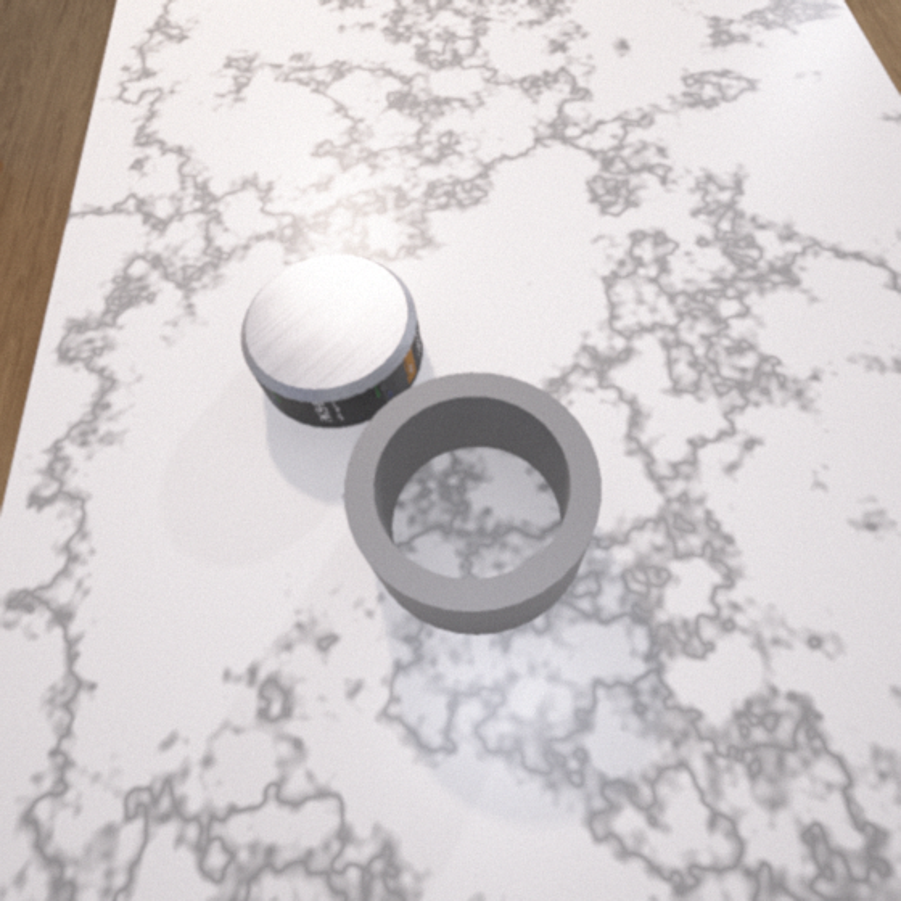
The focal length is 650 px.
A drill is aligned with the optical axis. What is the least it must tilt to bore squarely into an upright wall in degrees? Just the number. 64
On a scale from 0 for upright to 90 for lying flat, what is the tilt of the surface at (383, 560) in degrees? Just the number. 89
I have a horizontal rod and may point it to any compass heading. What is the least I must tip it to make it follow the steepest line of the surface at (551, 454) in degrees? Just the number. 90
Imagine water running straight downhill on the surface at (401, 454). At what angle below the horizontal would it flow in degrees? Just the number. 90
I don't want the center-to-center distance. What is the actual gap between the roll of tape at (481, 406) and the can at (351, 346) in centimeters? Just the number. 2.1
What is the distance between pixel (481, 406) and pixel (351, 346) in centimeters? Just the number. 7.0
